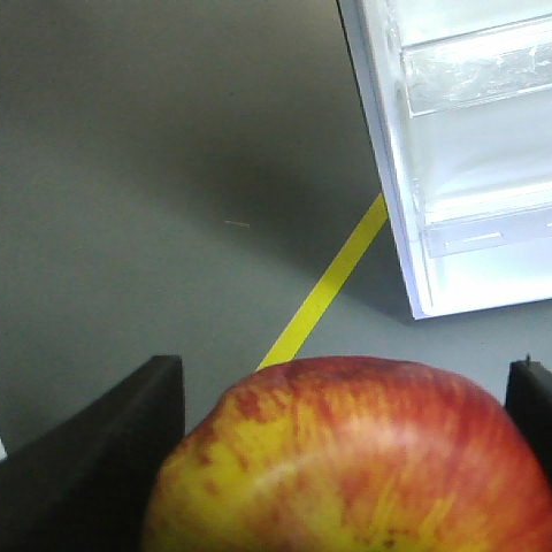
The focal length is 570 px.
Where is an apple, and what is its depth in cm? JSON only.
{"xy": [331, 453], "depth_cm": 8.3}
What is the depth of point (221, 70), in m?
1.744
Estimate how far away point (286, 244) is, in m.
1.348
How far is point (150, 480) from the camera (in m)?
0.095
